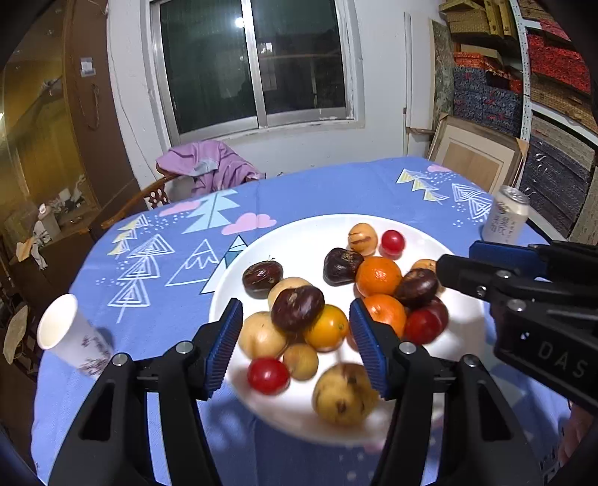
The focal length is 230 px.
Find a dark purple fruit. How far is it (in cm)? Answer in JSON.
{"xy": [297, 307], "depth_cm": 15.9}
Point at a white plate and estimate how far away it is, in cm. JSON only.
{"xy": [299, 239], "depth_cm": 28.0}
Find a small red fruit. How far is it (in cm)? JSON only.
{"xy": [393, 241], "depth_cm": 24.7}
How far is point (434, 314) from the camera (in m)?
0.14
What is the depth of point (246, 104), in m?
1.12
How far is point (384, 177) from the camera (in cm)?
44.9
